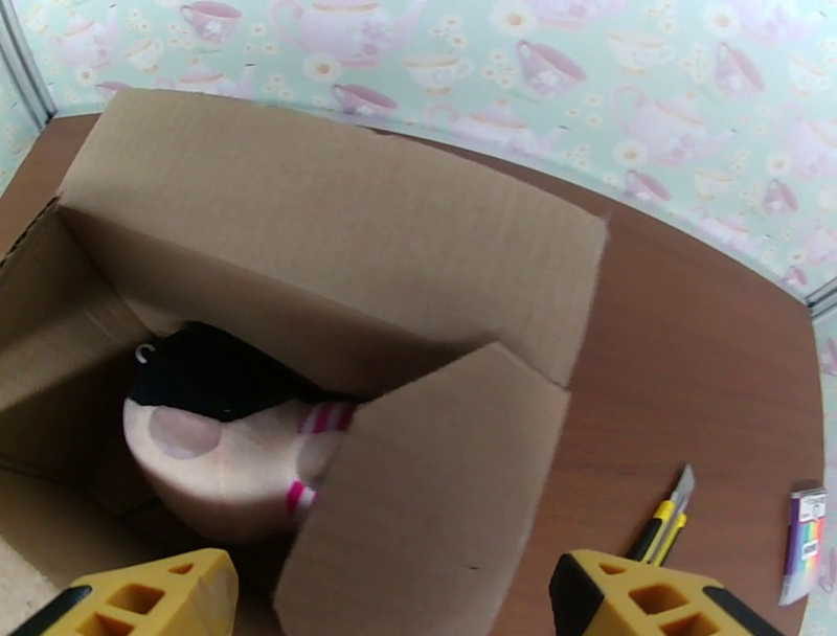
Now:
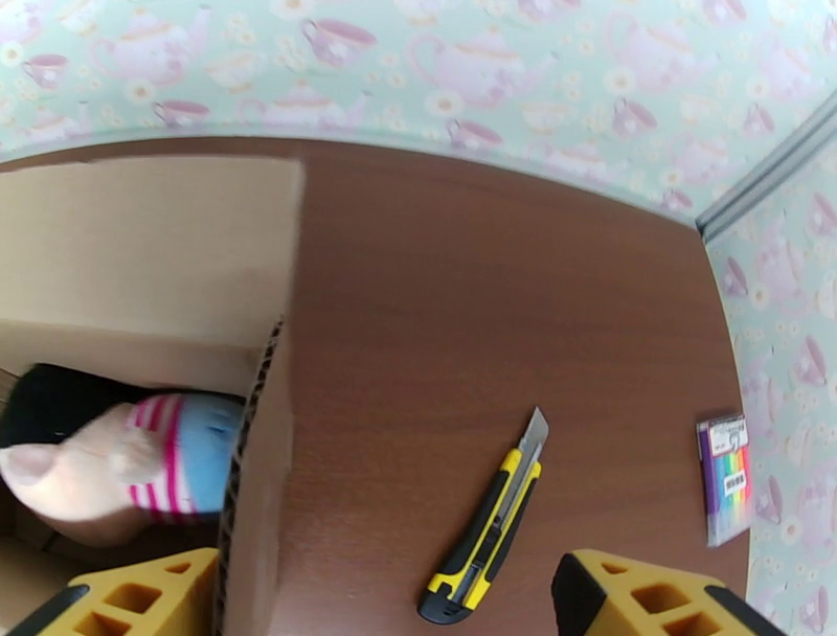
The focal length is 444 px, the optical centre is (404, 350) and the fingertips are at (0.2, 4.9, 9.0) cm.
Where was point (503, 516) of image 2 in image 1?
[652, 559]
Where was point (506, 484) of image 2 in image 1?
[659, 531]
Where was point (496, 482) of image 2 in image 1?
[650, 528]
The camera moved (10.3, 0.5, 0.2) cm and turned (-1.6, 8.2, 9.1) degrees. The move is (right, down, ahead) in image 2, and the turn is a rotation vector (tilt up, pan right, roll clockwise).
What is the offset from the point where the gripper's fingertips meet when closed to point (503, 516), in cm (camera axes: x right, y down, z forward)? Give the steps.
Match in image 1: (652, 559)
Lens distortion: too large to triangulate
Estimated depth ~ 29.9 cm
Right of the camera ~ 7.2 cm
Down from the camera ~ 12.0 cm
Offset = (right, down, depth) - fingertips = (7.2, 12.0, 29.9) - (0.2, 4.9, 9.0) = (7.0, 7.1, 20.9) cm
If I closed now, would that point be between the fingertips? no
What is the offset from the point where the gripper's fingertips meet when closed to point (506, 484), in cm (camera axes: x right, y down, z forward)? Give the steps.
Match in image 1: (659, 531)
Lens distortion: too large to triangulate
Estimated depth ~ 30.8 cm
Right of the camera ~ 7.5 cm
Down from the camera ~ 9.8 cm
Offset = (right, down, depth) - fingertips = (7.5, 9.8, 30.8) - (0.2, 4.9, 9.0) = (7.3, 4.9, 21.8) cm
If I closed now, would that point be between the fingertips? no
